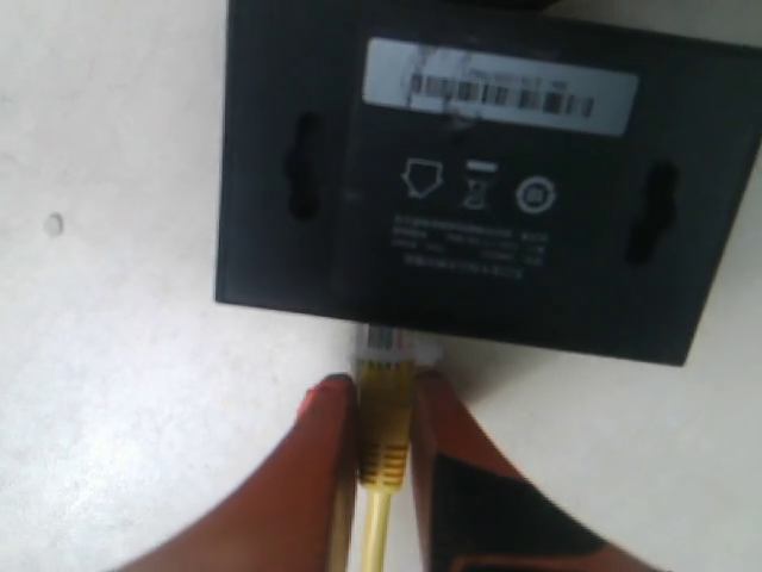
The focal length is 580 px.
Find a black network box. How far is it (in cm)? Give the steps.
Location: (476, 215)
Opposite edges: (223, 136), (739, 206)
Apparent size = √((739 − 223)² + (206 − 136)²) = 521 px
Real size ≈ 8.0 cm
Depth = focal length × real size / apparent size = 580 × 8.0 / 521 = 8.9 cm
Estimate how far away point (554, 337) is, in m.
0.099
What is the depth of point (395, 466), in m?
0.114
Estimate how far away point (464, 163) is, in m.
0.090
